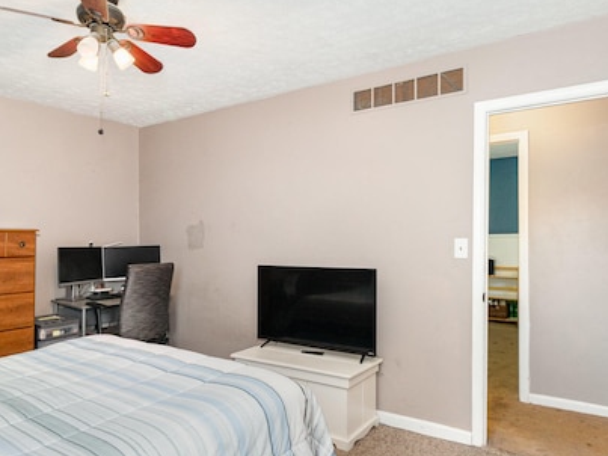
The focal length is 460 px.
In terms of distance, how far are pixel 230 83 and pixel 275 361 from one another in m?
2.01

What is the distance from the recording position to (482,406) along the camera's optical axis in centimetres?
276

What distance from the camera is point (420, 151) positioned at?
305cm

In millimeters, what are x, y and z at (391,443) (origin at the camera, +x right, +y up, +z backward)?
(540, -1337, -2804)

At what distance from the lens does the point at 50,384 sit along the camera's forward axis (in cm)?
164

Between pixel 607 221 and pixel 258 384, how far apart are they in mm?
2917

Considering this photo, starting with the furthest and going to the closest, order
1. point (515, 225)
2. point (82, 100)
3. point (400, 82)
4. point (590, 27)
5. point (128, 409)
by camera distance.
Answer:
point (515, 225)
point (82, 100)
point (400, 82)
point (590, 27)
point (128, 409)

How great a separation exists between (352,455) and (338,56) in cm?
242

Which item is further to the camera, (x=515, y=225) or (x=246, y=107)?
(x=515, y=225)

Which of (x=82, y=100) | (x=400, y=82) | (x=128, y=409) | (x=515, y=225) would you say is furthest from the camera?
(x=515, y=225)

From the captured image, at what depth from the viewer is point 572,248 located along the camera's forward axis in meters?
3.48

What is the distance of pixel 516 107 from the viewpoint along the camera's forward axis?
279cm

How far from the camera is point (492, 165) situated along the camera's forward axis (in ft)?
23.0

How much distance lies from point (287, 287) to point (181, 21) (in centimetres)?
181

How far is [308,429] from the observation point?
1711 millimetres

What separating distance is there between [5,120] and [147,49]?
1.67 metres

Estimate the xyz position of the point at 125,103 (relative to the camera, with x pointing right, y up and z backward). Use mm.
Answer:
(-1484, 1023, -3904)

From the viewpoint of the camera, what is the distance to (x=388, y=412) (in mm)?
3096

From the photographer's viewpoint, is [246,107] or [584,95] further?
[246,107]

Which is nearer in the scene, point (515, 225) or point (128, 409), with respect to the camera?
point (128, 409)

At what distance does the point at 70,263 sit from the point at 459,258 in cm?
310

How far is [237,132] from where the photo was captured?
3.95 meters

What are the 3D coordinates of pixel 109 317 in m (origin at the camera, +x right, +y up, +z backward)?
(-1.73, -0.80, -4.01)
